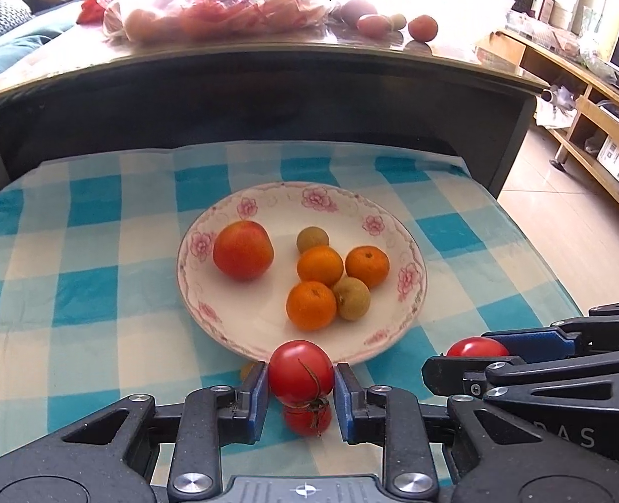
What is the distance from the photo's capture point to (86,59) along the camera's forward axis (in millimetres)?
262

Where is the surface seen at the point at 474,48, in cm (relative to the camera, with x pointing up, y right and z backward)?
(28.7, 22.7, -43.0)

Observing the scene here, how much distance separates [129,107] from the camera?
0.992 feet

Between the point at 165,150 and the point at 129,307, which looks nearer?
the point at 129,307

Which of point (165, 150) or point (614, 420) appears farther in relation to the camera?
point (165, 150)

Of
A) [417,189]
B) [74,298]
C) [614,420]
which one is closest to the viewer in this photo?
[614,420]

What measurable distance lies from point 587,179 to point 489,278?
1286 millimetres

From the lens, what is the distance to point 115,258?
288mm

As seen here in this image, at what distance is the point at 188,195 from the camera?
1.163 ft

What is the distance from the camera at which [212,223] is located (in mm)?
293

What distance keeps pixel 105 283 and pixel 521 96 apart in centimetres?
49.8

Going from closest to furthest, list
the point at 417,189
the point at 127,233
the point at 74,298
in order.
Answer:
the point at 74,298
the point at 127,233
the point at 417,189

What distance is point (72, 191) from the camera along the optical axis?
1.049ft

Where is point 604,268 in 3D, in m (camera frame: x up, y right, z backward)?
(-0.024, 0.815, -0.800)

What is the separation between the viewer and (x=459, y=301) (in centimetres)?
29.4

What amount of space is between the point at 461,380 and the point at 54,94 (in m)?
0.374

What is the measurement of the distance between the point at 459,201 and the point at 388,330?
8.57 inches

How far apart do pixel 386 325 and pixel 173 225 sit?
20.6 centimetres

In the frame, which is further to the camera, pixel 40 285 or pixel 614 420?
pixel 40 285

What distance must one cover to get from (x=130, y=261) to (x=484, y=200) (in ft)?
1.222

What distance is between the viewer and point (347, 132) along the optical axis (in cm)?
39.1

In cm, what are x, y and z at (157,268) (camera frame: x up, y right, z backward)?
(-1.2, -12.4, -28.7)

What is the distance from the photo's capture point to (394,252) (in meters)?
0.301
